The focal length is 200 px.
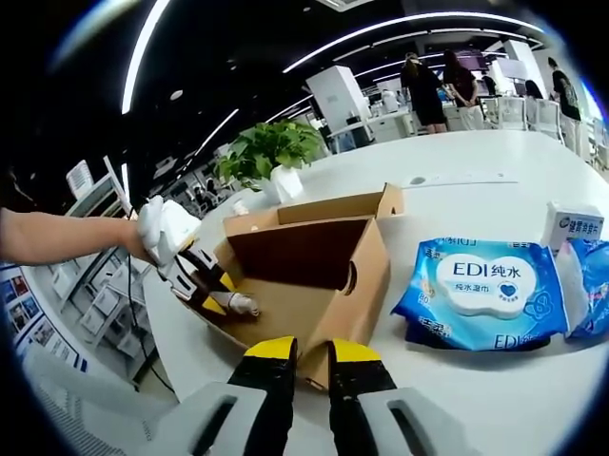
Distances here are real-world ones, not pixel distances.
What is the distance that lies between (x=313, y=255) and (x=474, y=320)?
206 mm

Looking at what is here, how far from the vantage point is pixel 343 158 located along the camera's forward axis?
932mm

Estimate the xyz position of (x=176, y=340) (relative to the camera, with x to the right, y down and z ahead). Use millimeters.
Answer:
(-288, 204, 319)

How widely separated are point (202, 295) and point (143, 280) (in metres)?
1.27

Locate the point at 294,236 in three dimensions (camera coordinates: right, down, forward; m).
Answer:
(-0.024, -0.011, 0.267)

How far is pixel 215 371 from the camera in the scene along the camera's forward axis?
221 mm

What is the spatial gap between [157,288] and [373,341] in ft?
2.94

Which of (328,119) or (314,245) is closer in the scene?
(314,245)

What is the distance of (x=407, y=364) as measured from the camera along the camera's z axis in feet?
0.47

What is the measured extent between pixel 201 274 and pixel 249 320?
0.11 metres

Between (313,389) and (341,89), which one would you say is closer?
(313,389)

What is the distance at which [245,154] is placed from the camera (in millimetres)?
578

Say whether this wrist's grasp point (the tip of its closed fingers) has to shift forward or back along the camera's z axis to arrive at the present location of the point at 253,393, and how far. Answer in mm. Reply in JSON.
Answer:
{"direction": "back", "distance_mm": 76}

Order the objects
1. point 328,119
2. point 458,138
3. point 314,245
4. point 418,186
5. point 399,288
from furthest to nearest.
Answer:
point 328,119, point 458,138, point 418,186, point 314,245, point 399,288

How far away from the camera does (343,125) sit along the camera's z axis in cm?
480.0

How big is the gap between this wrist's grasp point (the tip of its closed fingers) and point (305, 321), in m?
0.12

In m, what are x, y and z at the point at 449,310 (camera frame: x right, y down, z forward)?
(0.114, 0.055, 0.132)

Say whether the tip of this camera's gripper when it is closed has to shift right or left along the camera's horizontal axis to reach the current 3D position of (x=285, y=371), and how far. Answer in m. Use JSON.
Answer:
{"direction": "left", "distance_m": 0.022}

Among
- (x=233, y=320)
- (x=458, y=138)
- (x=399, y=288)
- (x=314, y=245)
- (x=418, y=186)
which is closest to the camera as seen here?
(x=399, y=288)

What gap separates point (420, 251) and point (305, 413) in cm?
20.6

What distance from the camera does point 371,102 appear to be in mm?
4638

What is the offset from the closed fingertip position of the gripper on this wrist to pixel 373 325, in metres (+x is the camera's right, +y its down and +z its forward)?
(0.051, 0.027, 0.059)

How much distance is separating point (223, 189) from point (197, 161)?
1.39m

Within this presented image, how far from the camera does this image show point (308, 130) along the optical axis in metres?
0.60

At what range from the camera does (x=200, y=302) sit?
258 mm

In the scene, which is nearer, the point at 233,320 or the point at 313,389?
the point at 313,389

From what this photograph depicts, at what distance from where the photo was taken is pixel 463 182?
0.32 m
